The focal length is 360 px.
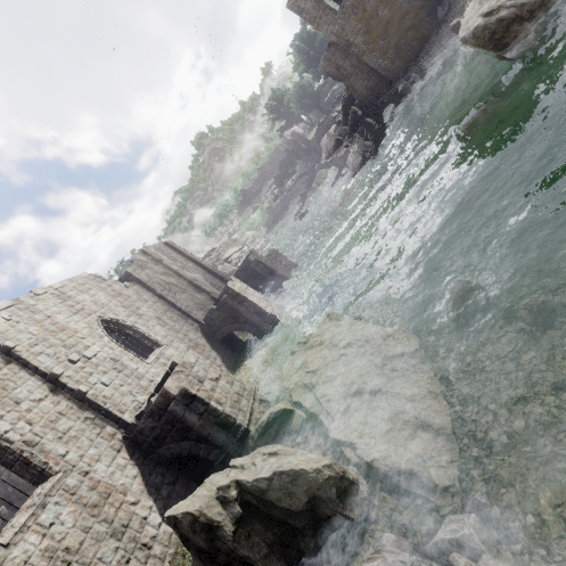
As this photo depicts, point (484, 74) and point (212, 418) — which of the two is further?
point (484, 74)

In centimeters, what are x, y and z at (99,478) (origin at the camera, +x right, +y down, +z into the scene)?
(-532, 559, 1074)

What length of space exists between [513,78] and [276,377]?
14083 millimetres

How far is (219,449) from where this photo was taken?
12.1 meters

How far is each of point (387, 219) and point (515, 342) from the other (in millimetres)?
12384

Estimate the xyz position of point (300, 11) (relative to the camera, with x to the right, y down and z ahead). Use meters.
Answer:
(1.41, -23.04, 29.17)

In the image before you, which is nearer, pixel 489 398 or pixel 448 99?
pixel 489 398

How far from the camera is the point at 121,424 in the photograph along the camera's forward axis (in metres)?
12.5

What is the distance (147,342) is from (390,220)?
1348cm

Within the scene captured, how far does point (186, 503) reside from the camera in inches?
302

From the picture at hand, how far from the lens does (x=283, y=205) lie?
7442cm

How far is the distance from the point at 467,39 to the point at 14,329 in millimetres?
19442

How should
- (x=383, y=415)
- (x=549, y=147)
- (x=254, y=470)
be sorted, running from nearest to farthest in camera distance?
(x=254, y=470) → (x=383, y=415) → (x=549, y=147)

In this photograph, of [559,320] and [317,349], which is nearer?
[559,320]

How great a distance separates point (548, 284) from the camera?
7521 millimetres

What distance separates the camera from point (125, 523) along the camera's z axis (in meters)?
10.2

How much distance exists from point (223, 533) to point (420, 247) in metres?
10.6

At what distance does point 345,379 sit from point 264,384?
648 centimetres

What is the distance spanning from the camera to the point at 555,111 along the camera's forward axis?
37.7 feet

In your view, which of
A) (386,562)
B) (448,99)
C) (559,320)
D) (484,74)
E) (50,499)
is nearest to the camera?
(386,562)

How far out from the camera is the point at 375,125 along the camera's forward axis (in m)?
32.2

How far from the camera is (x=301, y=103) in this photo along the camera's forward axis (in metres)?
66.4

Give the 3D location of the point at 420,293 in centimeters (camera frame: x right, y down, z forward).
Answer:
(411, 25, 1131)
